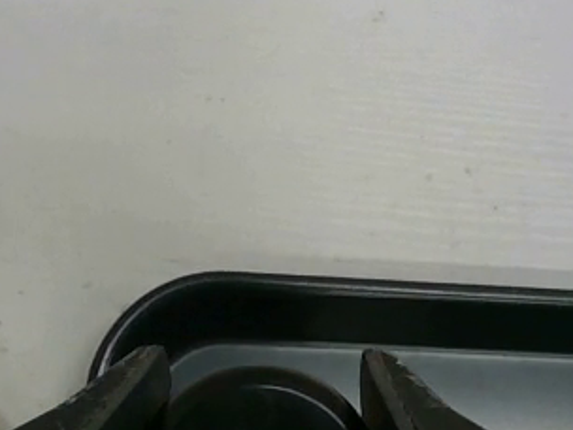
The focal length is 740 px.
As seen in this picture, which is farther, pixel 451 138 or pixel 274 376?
pixel 451 138

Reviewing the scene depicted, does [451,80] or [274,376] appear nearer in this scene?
[274,376]

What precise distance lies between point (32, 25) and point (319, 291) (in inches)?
5.84

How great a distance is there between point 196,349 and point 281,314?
0.030m

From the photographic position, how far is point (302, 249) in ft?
0.823

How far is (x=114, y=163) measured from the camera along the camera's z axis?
0.843ft

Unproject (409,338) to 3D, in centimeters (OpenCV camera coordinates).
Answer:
(4.0, 4.0, 23.5)

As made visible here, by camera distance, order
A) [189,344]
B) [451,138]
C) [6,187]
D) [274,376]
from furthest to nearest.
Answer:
[451,138] → [6,187] → [189,344] → [274,376]

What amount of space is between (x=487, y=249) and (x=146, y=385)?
0.525ft

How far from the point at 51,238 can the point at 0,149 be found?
0.038 metres

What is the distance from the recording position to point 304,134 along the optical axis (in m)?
0.267

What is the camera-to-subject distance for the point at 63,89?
0.872 ft

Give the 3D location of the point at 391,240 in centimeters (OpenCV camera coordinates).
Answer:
(3.6, 0.9, 25.5)

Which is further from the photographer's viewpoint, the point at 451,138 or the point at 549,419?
the point at 451,138

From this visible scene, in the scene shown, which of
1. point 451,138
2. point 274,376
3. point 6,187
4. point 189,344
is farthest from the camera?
point 451,138

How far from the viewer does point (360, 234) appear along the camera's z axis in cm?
25.4

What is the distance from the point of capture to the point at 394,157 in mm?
267

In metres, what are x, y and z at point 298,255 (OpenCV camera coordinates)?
(0.004, 0.014, 0.250)

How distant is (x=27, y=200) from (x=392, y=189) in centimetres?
12.6

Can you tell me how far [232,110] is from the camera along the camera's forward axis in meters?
0.268

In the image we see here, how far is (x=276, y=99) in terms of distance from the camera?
27.2 cm

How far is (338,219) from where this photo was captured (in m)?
0.256

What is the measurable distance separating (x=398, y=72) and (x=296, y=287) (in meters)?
0.104
